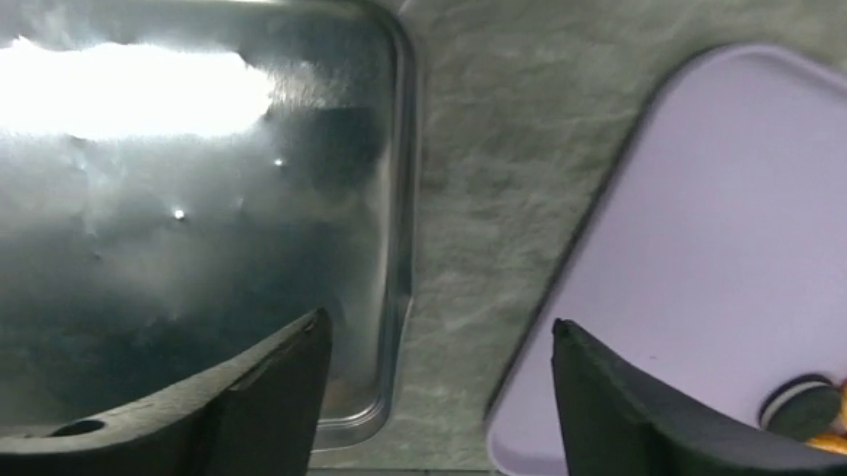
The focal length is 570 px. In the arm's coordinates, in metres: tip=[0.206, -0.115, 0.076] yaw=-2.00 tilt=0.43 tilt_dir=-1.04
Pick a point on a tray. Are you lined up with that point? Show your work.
Tray: at (749, 256)
Going straight down, the gripper lands at: (399, 215)
Error right in the image ~ 0.156 m
Error up in the image ~ -0.035 m
Image right, in the arm's axes = (cos(yaw), sin(yaw)) = (cos(-2.00), sin(-2.00)) = (-0.416, -0.909)
Image up, in the arm's axes = (-sin(yaw), cos(yaw)) = (0.909, -0.416)
Move = error right * image right + error up * image up = 0.156 * (-0.416, -0.909) + (-0.035) * (0.909, -0.416) = (-0.097, -0.127) m
Goal = tip + move = (0.206, -0.115) + (-0.097, -0.127) = (0.109, -0.242) m
Distance to move = sqrt((-0.097)**2 + (-0.127)**2) = 0.160 m
Lined up (within 0.02 m)? 0.160 >= 0.02, so no
